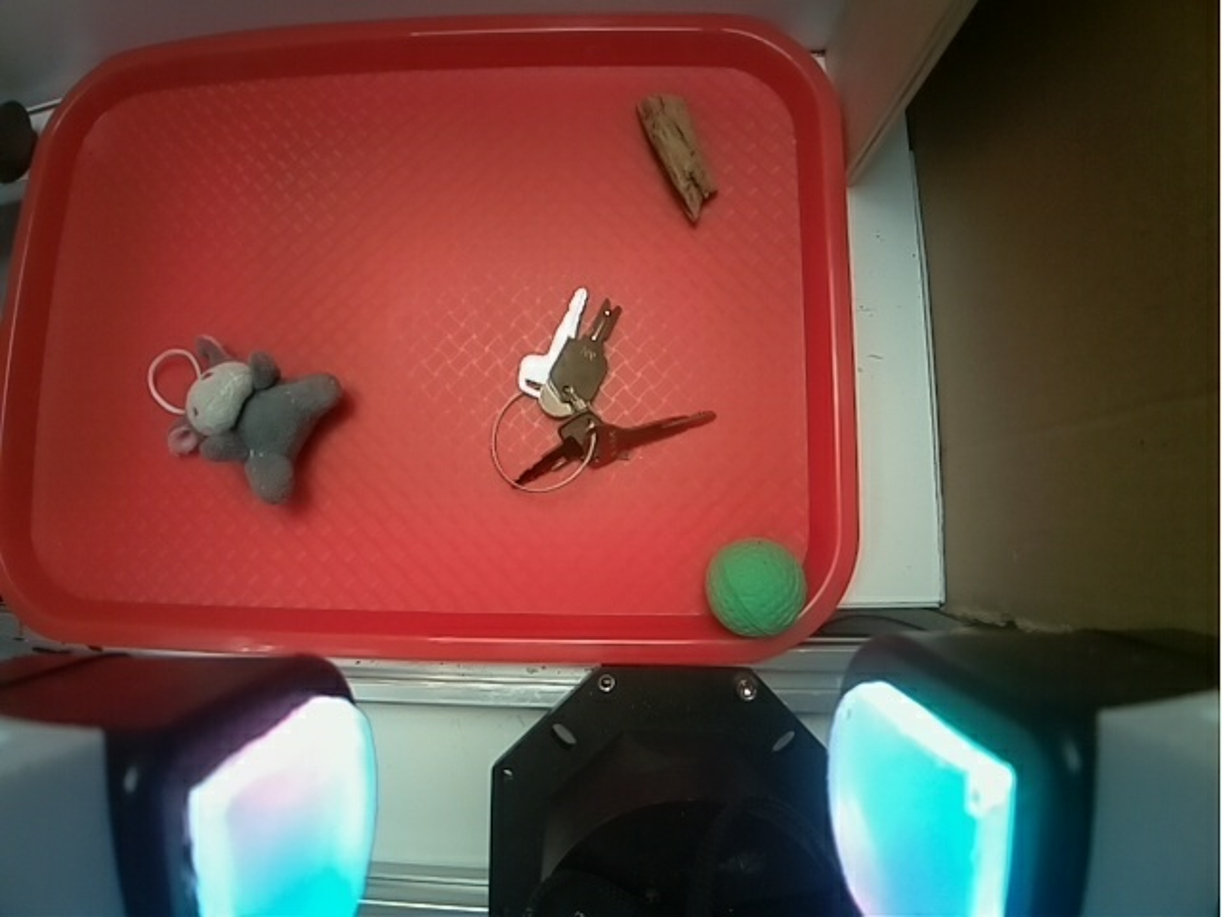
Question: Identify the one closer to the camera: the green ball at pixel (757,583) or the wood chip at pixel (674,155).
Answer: The green ball.

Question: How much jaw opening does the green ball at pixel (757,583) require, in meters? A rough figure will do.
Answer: 0.04 m.

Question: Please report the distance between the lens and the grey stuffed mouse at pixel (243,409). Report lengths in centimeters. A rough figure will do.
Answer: 28 cm.

